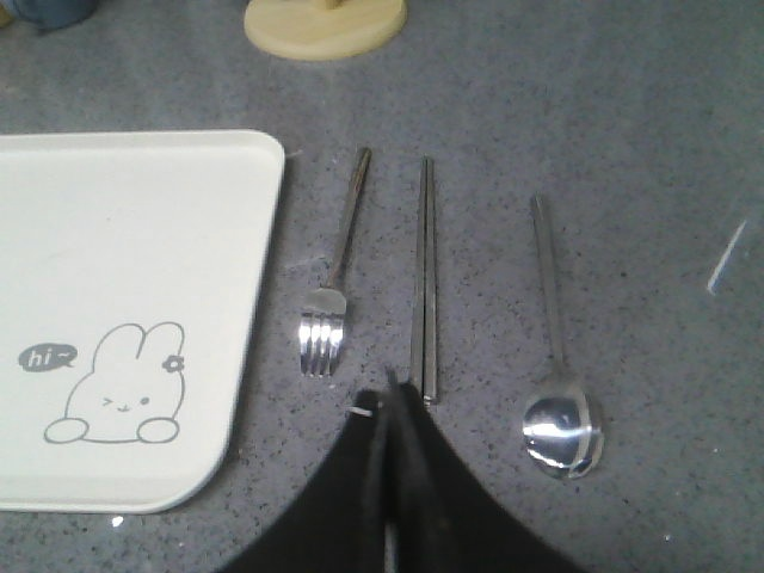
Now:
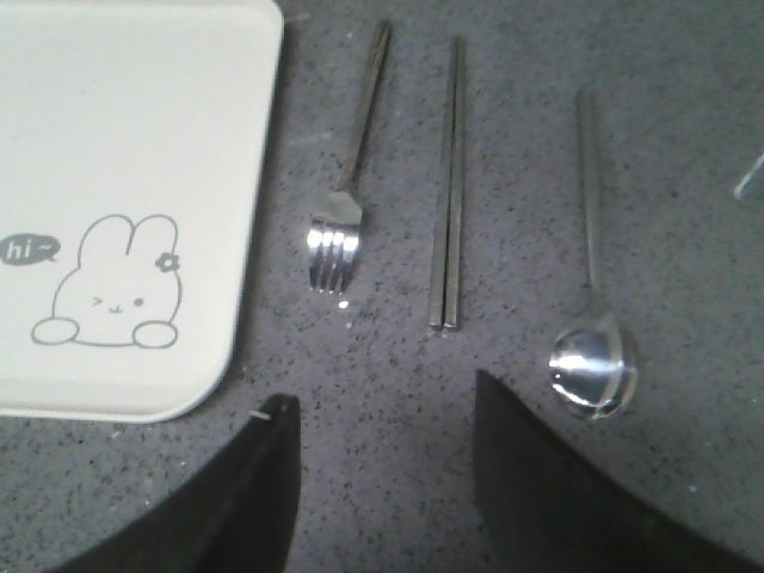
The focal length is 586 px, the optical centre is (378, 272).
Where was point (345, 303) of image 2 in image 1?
[334, 385]
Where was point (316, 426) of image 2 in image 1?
hidden
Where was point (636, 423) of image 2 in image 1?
[609, 479]
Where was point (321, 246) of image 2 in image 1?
[311, 334]
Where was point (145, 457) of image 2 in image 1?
[145, 541]
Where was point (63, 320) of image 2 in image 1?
[75, 420]
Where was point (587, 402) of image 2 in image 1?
[562, 464]
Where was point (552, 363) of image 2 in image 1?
[525, 427]
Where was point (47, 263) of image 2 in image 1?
[64, 369]
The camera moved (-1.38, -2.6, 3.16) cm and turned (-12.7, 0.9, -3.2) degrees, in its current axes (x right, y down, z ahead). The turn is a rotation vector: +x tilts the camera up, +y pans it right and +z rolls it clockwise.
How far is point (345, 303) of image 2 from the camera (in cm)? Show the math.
In image 1: (334, 385)
Lens distortion: small
With the camera's turn undone = (334, 385) rotated by (12.7, -0.9, 3.2) degrees = (323, 251)
Parallax in y = 251 - 303 = -52 px
Pixels from centre = 251 - 272 = -21 px
Depth = (focal length * move down - pixels from centre * move ahead) / parallax = (586 * (-2.6) - (-21) * 3.16) / (-52) = (-1523.6 - (-66.36)) / (-52) = -1457.24 / (-52) = 28.0 cm
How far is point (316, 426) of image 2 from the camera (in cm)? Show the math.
In image 1: hidden, so can't triangulate
Depth by eye ≈ 25.2 cm
